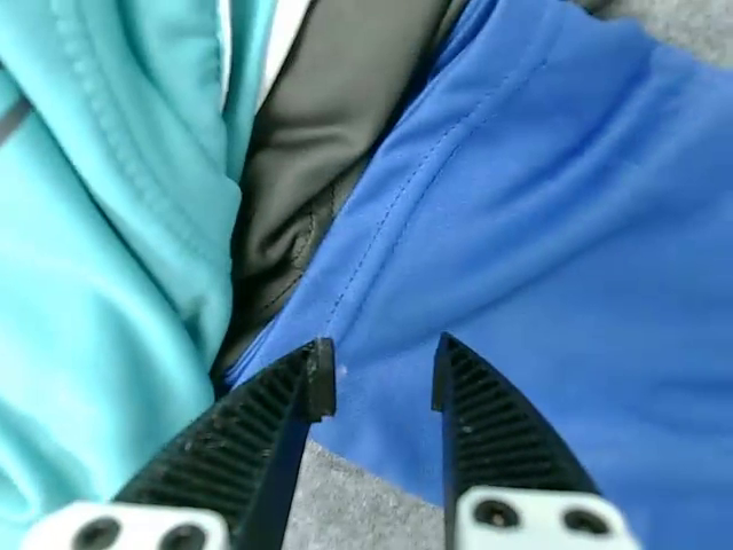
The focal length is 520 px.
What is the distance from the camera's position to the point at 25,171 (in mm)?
94

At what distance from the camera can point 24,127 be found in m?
0.091

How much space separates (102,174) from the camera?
99mm

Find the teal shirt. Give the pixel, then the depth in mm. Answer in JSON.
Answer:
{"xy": [104, 228], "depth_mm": 105}

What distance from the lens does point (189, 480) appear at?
8.3cm

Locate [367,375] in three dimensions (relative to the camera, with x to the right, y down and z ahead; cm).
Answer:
(0.5, 3.4, 16.6)

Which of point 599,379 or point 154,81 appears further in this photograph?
point 599,379

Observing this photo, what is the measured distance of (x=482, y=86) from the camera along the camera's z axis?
0.410ft

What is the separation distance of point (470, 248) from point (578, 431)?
0.241 feet

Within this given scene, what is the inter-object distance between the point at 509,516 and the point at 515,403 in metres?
0.027

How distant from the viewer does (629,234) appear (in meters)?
0.150

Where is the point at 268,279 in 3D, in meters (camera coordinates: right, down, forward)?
(-0.025, 0.003, 0.153)

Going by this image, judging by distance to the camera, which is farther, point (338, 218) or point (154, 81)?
point (338, 218)

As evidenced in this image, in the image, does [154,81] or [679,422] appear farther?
[679,422]

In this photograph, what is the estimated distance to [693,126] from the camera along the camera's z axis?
0.456 ft

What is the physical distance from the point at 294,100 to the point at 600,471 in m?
0.149

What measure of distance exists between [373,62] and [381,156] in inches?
0.90

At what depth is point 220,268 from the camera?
0.125m
